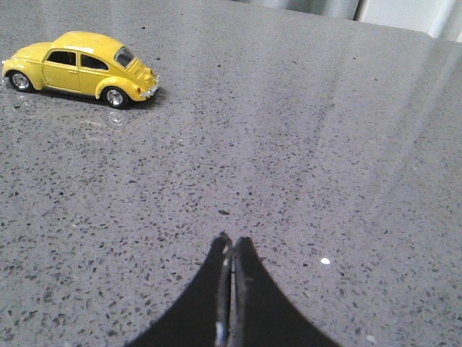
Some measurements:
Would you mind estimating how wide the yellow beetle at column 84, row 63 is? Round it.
~5 centimeters
